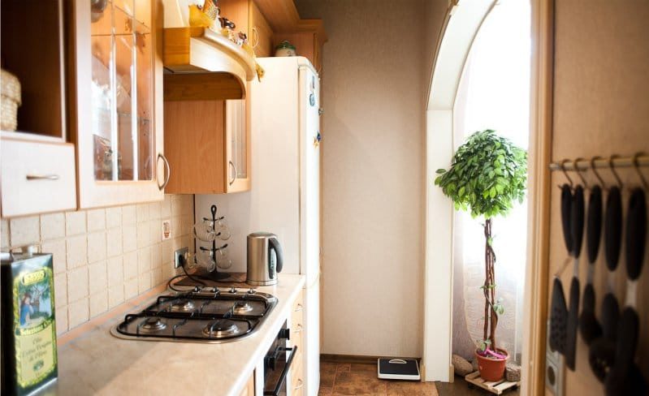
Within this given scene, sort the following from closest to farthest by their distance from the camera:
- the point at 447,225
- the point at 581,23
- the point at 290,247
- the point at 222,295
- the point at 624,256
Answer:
1. the point at 624,256
2. the point at 581,23
3. the point at 222,295
4. the point at 290,247
5. the point at 447,225

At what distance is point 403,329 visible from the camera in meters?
3.51

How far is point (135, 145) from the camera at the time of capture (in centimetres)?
132

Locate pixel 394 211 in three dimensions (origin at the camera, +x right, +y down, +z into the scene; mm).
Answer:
(570, 109, 3486)

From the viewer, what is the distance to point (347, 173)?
3.51 meters

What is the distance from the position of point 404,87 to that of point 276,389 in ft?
8.41

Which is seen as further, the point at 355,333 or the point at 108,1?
the point at 355,333

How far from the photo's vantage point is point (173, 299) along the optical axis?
1885mm

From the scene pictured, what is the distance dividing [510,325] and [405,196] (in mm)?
1248

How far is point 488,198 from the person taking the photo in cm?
276

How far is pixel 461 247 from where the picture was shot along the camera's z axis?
10.9 ft

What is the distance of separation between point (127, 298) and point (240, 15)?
1.60 m

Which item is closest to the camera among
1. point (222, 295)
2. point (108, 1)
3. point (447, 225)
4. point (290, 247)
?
point (108, 1)

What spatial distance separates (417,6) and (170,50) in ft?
8.24

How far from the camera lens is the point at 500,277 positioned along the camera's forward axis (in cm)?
321

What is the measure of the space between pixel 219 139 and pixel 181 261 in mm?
735

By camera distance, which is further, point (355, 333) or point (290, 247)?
point (355, 333)

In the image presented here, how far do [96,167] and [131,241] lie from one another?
84 cm

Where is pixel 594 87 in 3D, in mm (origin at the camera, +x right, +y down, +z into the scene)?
(486, -200, 770)

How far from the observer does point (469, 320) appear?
3.33m

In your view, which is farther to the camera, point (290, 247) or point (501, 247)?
point (501, 247)

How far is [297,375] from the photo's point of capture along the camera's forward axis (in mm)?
2195

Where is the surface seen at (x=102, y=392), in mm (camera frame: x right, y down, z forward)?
(-578, 507, 1113)
